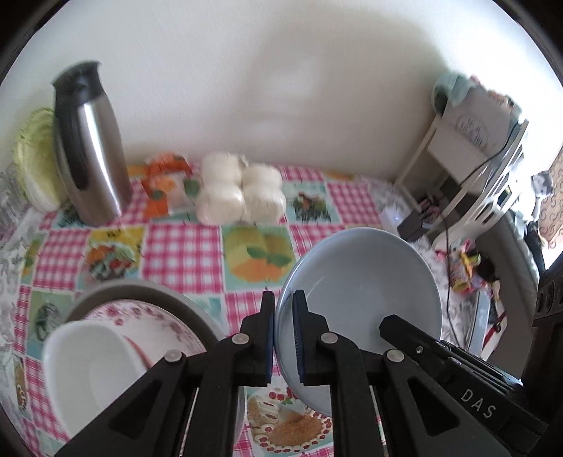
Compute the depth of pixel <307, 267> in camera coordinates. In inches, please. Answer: ~4.9 in.
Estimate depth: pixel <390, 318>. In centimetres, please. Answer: ~13.6 cm.
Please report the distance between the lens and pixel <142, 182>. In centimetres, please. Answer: ~32.3 cm.
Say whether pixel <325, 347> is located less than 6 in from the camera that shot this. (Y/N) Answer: Y.
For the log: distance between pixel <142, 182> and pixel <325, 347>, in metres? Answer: ~0.394 m.
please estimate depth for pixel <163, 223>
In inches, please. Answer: ~12.6 in.
